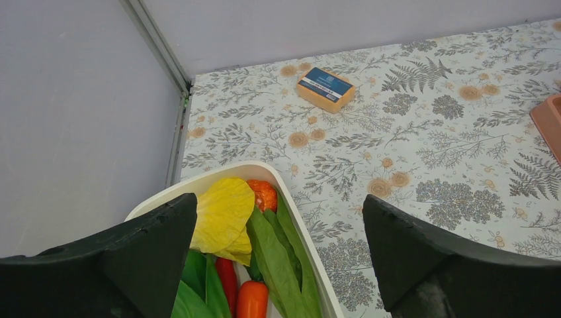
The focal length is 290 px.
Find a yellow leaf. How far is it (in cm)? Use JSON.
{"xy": [225, 212], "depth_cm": 41.3}
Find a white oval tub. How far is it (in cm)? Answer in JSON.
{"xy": [264, 167], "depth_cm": 46.1}
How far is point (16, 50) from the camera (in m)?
0.324
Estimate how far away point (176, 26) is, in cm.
61.2
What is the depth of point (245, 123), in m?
0.619
